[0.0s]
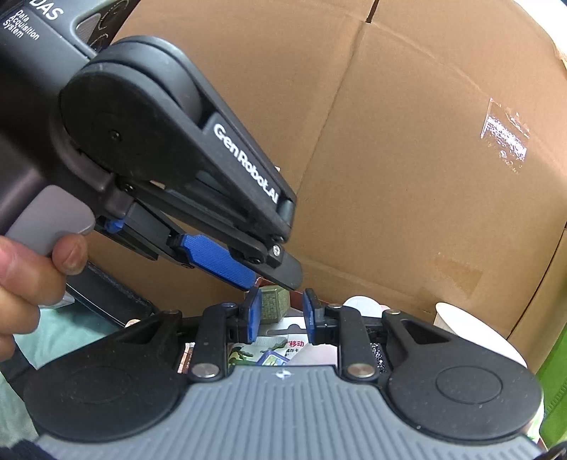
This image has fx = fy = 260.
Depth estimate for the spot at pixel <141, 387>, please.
Its depth is about 49 mm.

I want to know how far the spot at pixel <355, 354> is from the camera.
The camera is 63 mm from the spot at pixel <355, 354>.

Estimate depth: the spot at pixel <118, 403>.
Roughly 42 mm.

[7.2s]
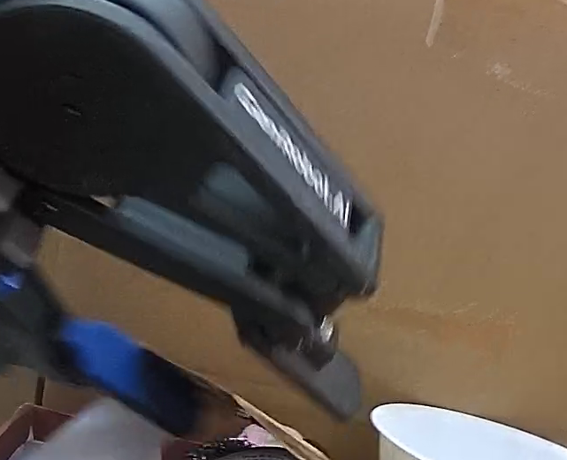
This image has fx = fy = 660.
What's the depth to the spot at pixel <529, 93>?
239 mm or so.

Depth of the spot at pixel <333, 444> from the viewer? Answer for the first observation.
That's 38 mm.

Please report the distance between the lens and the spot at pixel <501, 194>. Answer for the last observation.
Depth: 241 mm.

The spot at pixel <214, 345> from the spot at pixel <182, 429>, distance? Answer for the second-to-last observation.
My estimate is 28 mm.

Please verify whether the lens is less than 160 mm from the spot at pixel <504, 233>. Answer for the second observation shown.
No.

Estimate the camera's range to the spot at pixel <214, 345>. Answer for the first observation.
Roughly 67 mm.

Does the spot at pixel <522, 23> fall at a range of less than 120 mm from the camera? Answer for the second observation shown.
No.

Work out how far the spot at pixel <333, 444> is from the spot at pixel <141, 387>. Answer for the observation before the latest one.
It comes to 45 mm.

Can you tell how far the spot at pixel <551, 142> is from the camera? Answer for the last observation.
About 240 mm from the camera.

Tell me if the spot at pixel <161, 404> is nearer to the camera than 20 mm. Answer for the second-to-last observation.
No.

